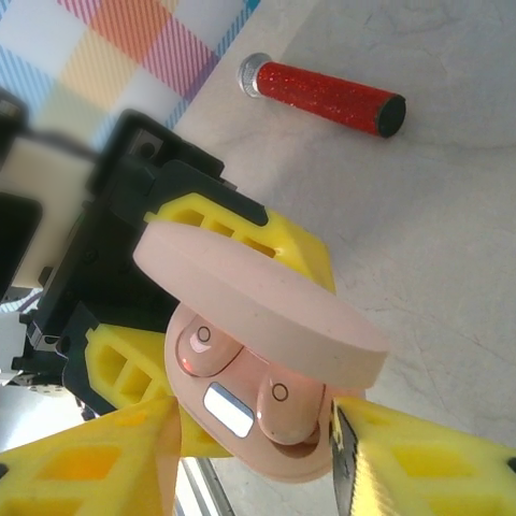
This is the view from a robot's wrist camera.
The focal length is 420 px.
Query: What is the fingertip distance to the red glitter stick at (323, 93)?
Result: Approx. 38.4 centimeters
